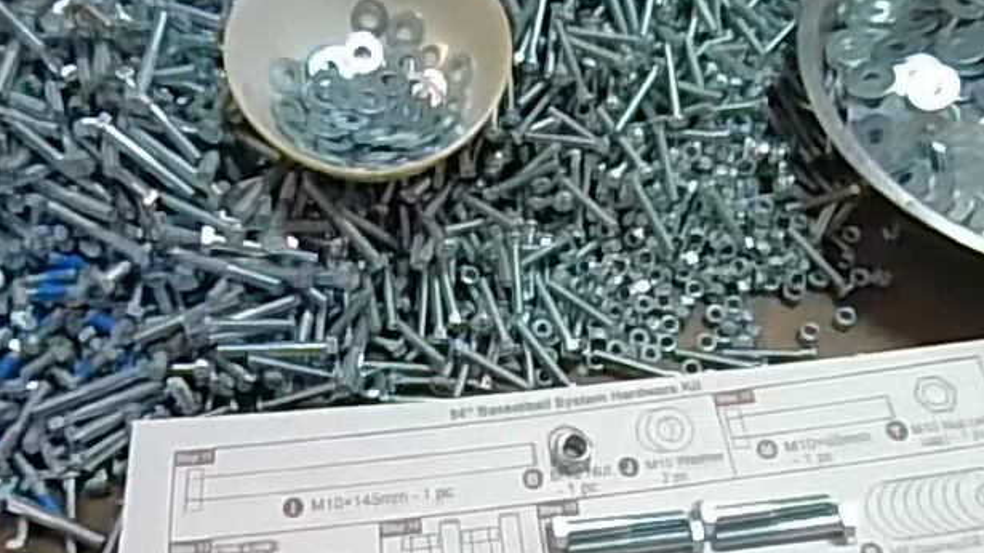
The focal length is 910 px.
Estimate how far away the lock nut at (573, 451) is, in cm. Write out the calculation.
Edges: (570, 427), (570, 476)
Physical span ≈ 2.1 cm
Span in the image = 476 − 427 = 49 px
Depth = focal length × physical span ÷ span in the image = 910 × 2.1 ÷ 49 = 39.0 cm
